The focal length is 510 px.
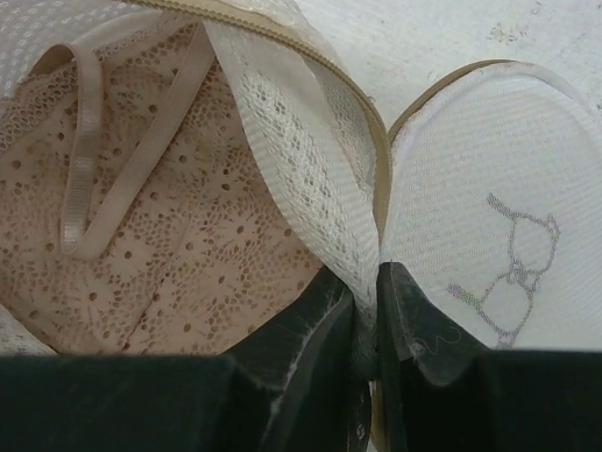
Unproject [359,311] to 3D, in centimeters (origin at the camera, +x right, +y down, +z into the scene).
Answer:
(1.4, 2.0, 11.6)

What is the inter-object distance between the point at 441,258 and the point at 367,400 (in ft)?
0.263

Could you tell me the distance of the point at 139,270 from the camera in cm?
18.5

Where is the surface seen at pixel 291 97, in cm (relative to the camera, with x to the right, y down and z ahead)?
(-0.2, -2.8, 11.1)

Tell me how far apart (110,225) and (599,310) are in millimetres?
201

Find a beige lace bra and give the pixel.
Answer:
(157,249)

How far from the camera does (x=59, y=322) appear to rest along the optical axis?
0.181m

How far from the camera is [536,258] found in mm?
198

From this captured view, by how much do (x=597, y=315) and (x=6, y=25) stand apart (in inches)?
9.68

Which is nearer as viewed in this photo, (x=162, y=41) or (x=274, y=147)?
(x=274, y=147)

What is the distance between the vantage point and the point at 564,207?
20.5 cm

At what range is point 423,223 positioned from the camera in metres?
0.179

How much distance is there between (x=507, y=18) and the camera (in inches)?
9.08

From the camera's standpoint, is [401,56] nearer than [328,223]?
No

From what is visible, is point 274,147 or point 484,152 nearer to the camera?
point 274,147

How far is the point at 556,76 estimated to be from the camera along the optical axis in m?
0.224

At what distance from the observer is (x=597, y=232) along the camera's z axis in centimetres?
21.1

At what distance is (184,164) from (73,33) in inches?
2.11
